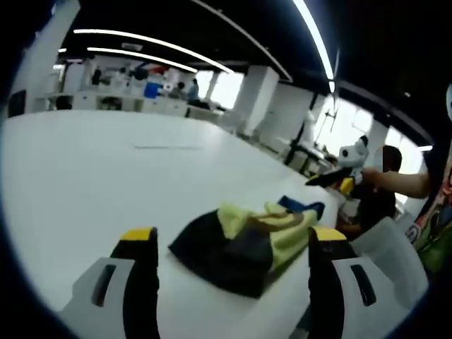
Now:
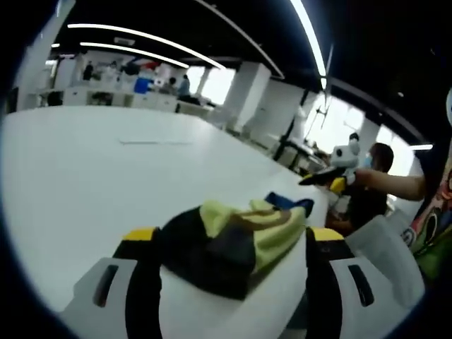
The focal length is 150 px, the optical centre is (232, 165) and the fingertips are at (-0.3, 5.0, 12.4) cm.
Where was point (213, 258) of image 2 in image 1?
[231, 259]
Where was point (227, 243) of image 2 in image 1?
[244, 244]
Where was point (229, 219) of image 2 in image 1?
[246, 222]
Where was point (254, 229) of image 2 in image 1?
[270, 231]
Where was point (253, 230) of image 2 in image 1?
[270, 231]
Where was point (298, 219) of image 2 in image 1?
[310, 221]
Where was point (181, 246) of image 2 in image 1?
[200, 247]
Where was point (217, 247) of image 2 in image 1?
[235, 248]
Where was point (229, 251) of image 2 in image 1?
[247, 251]
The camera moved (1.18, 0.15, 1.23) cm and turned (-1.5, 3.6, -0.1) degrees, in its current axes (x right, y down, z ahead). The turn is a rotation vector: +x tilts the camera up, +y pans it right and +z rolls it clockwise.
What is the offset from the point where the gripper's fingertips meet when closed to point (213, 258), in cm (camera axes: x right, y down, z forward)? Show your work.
Same point in image 1: (231, 259)
Lens distortion: too large to triangulate
Depth ≈ 15.4 cm
Right of the camera ≈ -2.2 cm
Down from the camera ≈ 11.1 cm
Offset = (right, down, depth) - fingertips = (-2.2, 11.1, 15.4) - (-0.3, 5.0, 12.4) = (-1.9, 6.1, 3.0) cm
Between the fingers? no
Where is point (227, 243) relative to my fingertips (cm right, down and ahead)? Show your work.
Same point in image 1: (244, 244)
Lens distortion: small
With the camera's turn undone = (244, 244) rotated by (1.5, -3.6, 0.1) degrees = (234, 239)
Shift in x = 234 - 227 = 7 px, too small to triangulate
Depth ≈ 17.2 cm
Right of the camera ≈ -0.6 cm
Down from the camera ≈ 9.8 cm
Offset = (right, down, depth) - fingertips = (-0.6, 9.8, 17.2) - (-0.3, 5.0, 12.4) = (-0.3, 4.8, 4.8) cm
Between the fingers? no
